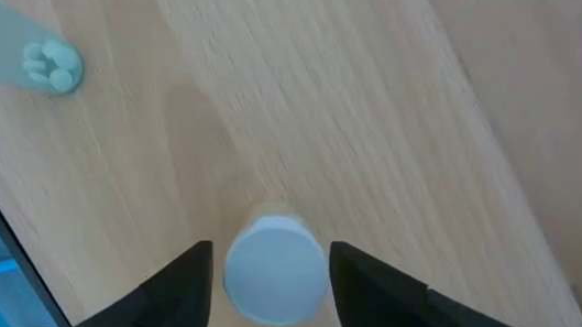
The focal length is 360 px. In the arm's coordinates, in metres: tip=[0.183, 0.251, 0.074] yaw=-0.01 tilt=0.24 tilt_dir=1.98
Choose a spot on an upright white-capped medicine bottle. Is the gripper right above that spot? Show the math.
Upright white-capped medicine bottle: at (274, 271)
Going straight down, the gripper lands at: (278, 252)
Gap right in the image: about -0.001 m
Gap up in the image: about 0.002 m
Image right, in the arm's axes = (cos(yaw), sin(yaw)) = (cos(-0.01), sin(-0.01)) = (1.000, -0.010)
Image up, in the arm's axes = (-sin(yaw), cos(yaw)) = (0.010, 1.000)
Move = gap right * image right + gap up * image up = -0.001 * (1.000, -0.010) + 0.002 * (0.010, 1.000) = (-0.001, 0.002) m
New position = tip + move = (0.183, 0.251) + (-0.001, 0.002) = (0.182, 0.253) m
Distance to move = sqrt((-0.001)^2 + 0.002^2) = 0.002 m
Lined up (within 0.02 m)? 0.002 < 0.02, so yes
